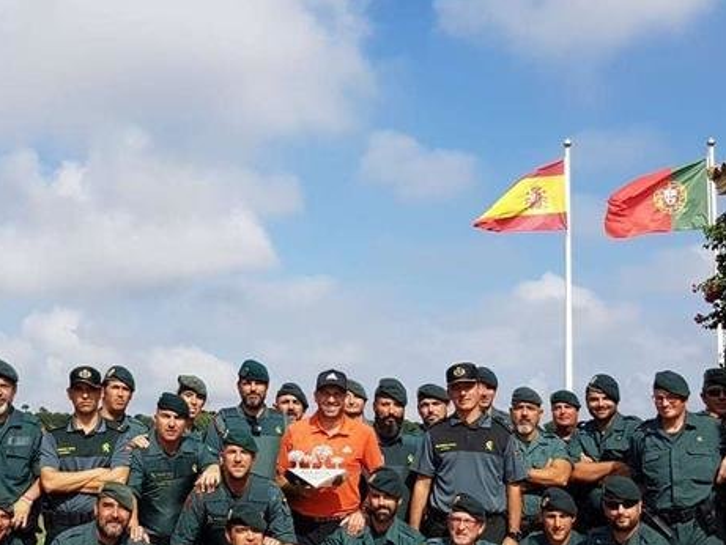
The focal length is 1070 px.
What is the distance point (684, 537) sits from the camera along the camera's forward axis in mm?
6308

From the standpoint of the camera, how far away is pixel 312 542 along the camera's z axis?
6.55 metres

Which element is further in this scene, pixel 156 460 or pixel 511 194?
pixel 511 194

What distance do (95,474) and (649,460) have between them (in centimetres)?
329

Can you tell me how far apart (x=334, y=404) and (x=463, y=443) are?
896 mm

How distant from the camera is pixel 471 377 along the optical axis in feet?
22.3

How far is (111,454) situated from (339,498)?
1.43m

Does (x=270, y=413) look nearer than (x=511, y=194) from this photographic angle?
Yes

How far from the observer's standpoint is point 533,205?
53.0 ft

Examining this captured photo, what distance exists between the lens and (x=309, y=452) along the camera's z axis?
6578 millimetres

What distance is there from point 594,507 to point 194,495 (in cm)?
271

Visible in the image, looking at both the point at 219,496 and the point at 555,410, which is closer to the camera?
the point at 219,496

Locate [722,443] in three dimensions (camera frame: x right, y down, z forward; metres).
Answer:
(2.22, 1.07, 6.83)

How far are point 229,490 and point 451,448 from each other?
1.48 m

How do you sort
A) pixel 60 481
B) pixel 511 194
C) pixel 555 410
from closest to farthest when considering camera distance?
pixel 60 481, pixel 555 410, pixel 511 194

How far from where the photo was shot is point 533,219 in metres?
16.1

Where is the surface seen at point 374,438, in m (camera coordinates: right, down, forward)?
(0.07, 1.05, 6.75)

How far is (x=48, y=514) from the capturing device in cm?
632

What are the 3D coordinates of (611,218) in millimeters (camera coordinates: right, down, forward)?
(3495, -749, 15613)

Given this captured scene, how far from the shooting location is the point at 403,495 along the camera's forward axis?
6968 mm

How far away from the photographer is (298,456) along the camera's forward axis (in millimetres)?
6593

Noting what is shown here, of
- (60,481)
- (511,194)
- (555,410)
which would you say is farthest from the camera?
(511,194)

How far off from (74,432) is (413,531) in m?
2.15
